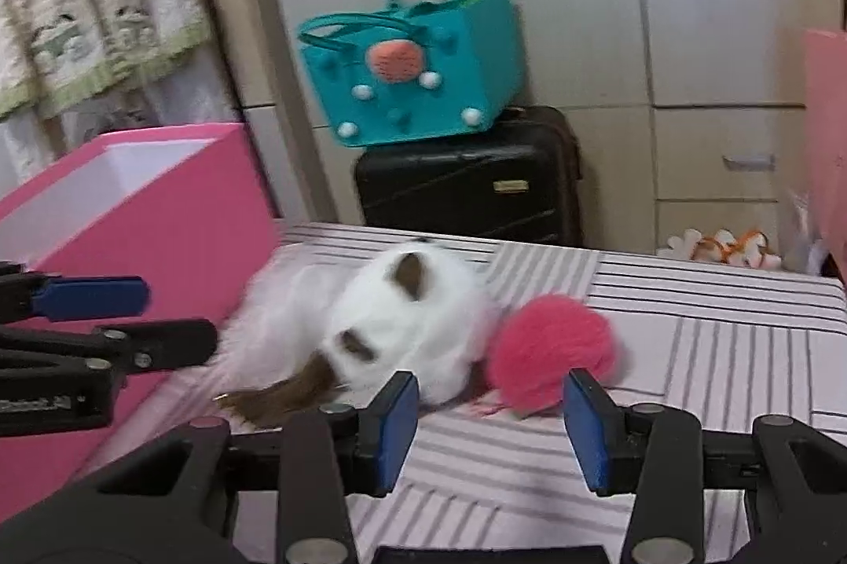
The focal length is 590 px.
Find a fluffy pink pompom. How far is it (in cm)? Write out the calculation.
Position in the image: (552, 338)
Edges: (488, 381), (606, 321)
Apparent span = sqrt((606 - 488)**2 + (381 - 321)**2) = 132 px
Real span ~ 6.1 cm
Distance = focal length * real span / apparent span = 590 * 6.1 / 132 = 27.3 cm
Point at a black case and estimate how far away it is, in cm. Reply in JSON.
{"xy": [504, 181], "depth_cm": 90.7}
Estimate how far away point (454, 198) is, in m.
0.934
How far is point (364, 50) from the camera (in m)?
0.871
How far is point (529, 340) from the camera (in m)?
0.263
